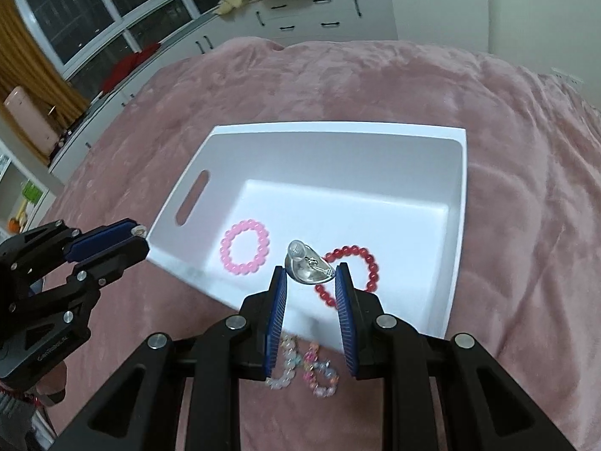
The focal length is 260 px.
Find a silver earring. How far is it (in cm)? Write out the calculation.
Location: (306, 265)
Opposite edges: (287, 250), (323, 283)
Size in pixels = √((323 - 287)² + (283 - 250)²) = 49 px
Physical size ≈ 2.3 cm
Distance from the camera = focal length · physical size / size in pixels = 260 · 2.3 / 49 = 12.2 cm
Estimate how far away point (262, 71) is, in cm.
52.5
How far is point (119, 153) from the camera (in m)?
0.504
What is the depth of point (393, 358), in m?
0.062
